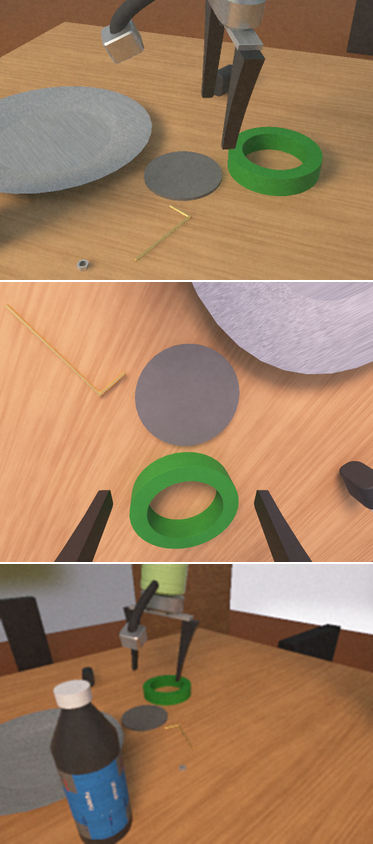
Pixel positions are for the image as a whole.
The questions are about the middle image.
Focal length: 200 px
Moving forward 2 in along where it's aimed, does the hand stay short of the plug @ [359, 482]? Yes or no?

Yes

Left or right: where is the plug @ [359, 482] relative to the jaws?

right

